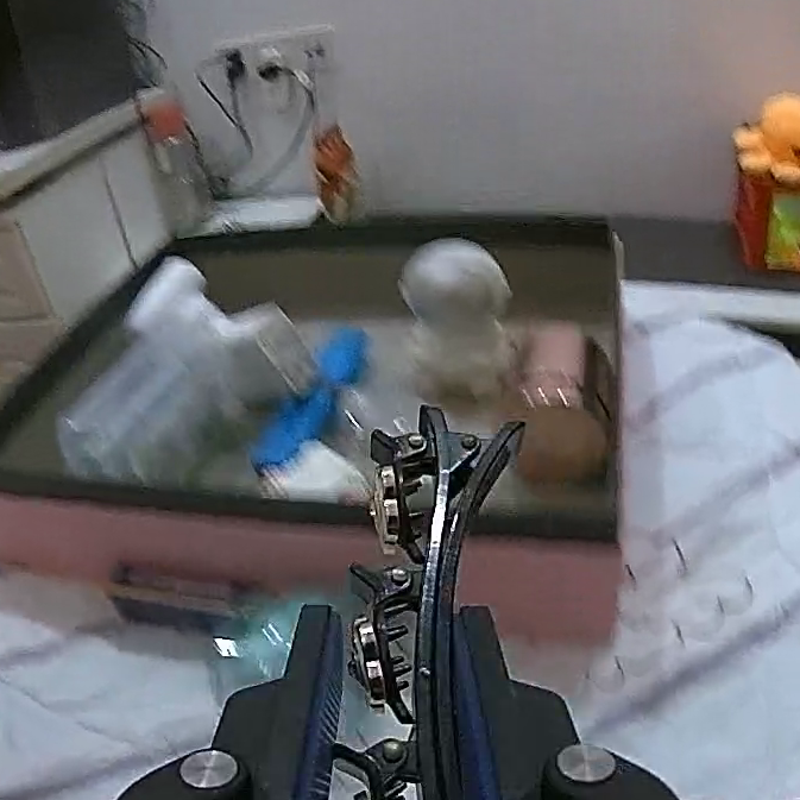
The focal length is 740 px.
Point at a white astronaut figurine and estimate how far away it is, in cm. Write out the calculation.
Pixel: (452, 284)
Edges: (450, 238), (462, 396)
Size in the image = √((462 − 450)² + (396 − 238)²) = 158 px
Real size ≈ 7.6 cm
Depth = focal length × real size / size in the image = 740 × 7.6 / 158 = 35.6 cm
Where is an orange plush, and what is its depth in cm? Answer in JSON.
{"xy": [795, 145], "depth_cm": 93.2}
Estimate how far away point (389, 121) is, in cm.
130.4
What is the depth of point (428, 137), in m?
1.305
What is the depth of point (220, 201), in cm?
147.7
